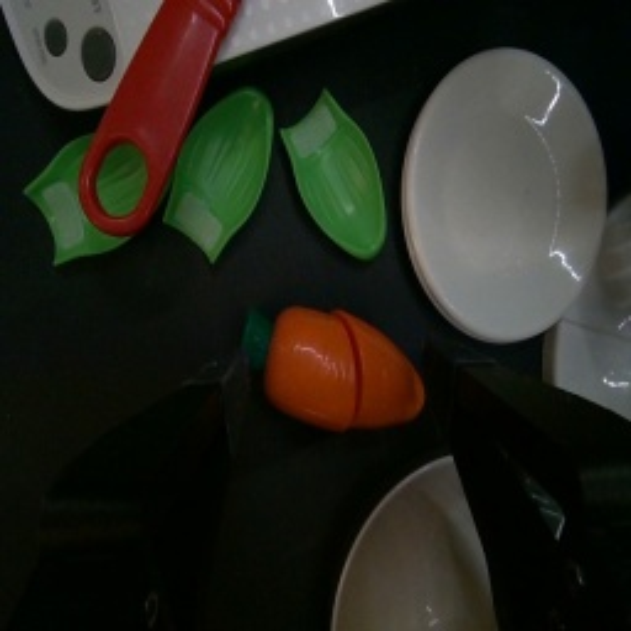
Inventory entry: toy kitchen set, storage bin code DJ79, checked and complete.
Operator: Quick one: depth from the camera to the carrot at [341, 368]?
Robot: Its depth is about 5.9 inches.
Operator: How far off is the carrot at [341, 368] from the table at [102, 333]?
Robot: Straight line: 4.1 inches.
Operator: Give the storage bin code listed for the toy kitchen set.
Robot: Bin code DJ79
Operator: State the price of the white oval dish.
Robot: I can't tell the price of the dish from the photo.
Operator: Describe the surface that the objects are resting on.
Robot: A dark, black surface
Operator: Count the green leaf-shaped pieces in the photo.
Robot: There are three green leaf-shaped pieces.
